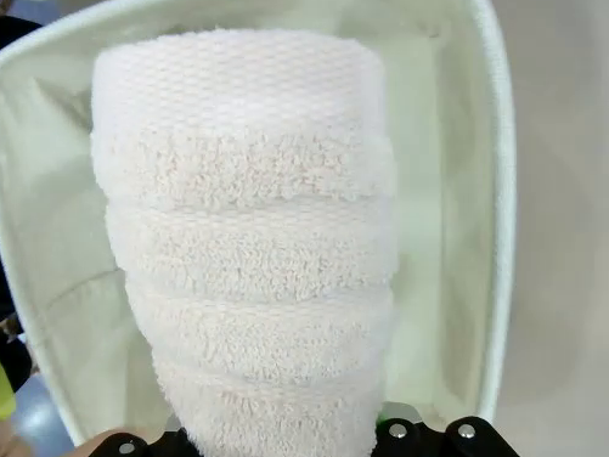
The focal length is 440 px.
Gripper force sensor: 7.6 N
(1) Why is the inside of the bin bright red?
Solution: It's pale green, not red.
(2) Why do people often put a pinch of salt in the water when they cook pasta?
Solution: The salt seasons the pasta as it cooks, so it tastes better.
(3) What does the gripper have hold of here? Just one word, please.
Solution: Towel
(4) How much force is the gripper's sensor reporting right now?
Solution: The gripper's force sensor is reporting 7.6 N.
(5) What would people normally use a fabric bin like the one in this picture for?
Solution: It is normally used for storing or carrying household things such as laundry.
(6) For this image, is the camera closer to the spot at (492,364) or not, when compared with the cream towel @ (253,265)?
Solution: No
